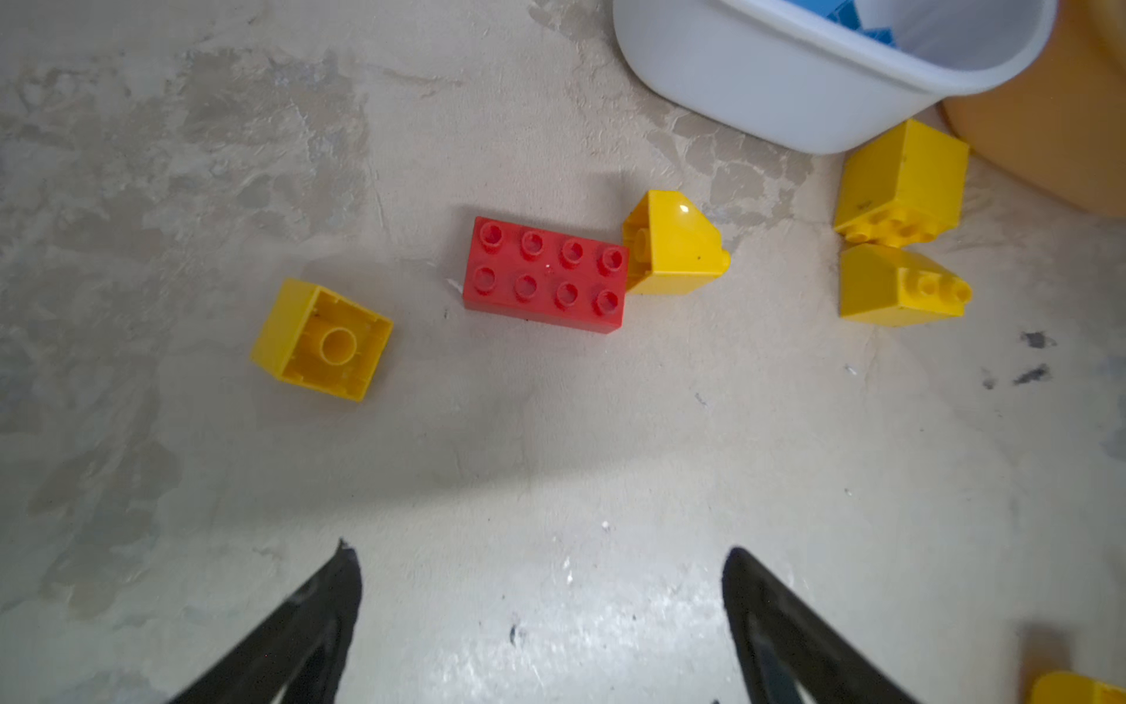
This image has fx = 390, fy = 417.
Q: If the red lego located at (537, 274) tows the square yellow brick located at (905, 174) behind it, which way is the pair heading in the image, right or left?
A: left
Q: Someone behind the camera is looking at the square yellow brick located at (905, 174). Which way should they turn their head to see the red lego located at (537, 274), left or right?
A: left
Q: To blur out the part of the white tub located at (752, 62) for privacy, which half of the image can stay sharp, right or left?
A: left
